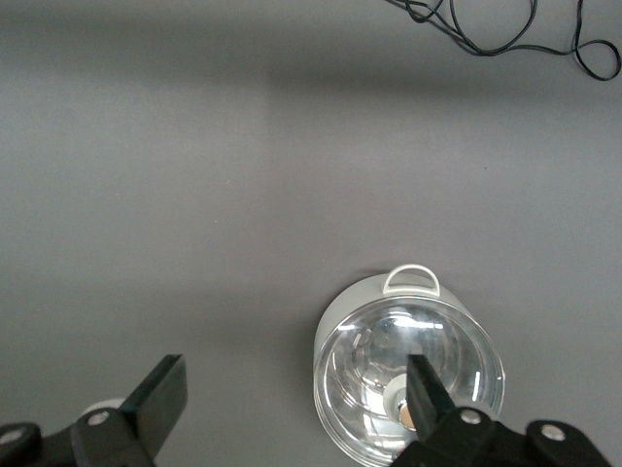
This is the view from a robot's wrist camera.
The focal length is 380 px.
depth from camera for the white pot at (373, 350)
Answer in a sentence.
The white pot at (373, 350) sits about 57.6 centimeters away.
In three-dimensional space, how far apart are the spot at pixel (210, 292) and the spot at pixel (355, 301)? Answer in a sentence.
I get 24.5 centimeters.
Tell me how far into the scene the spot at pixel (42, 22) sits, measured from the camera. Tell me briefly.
Looks like 56.8 centimeters.
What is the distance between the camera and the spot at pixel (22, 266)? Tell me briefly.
Estimated at 61.1 centimeters.
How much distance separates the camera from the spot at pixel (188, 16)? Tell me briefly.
Roughly 55.8 centimeters.
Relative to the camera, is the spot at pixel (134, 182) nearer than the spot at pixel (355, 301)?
No
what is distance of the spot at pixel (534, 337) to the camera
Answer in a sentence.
I'd estimate 58.9 centimeters.
